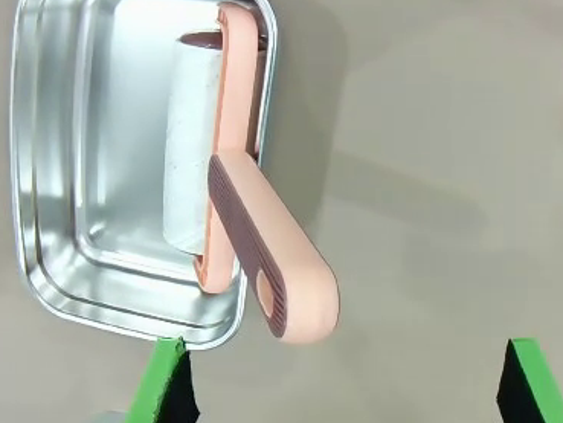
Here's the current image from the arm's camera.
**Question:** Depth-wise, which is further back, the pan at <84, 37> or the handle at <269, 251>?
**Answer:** The pan.

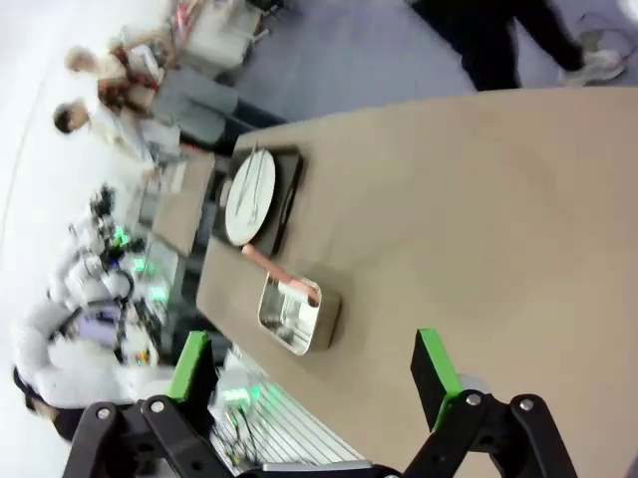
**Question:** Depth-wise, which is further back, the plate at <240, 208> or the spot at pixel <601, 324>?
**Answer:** The plate at <240, 208>.

